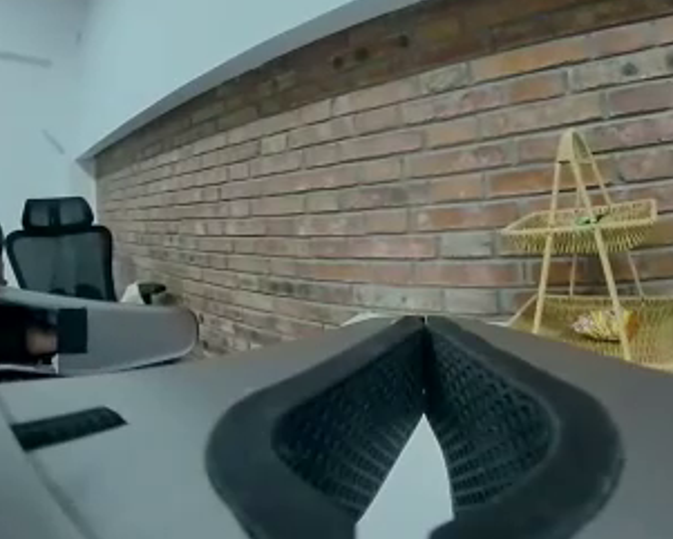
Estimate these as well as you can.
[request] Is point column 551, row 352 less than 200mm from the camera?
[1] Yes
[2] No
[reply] [1] Yes
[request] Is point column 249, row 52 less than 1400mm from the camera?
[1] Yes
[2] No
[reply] [1] Yes
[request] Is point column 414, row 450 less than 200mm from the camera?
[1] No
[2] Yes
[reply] [1] No
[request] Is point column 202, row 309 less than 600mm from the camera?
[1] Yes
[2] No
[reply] [2] No
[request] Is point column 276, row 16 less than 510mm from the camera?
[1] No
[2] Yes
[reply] [1] No
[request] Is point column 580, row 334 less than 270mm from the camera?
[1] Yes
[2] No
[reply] [2] No
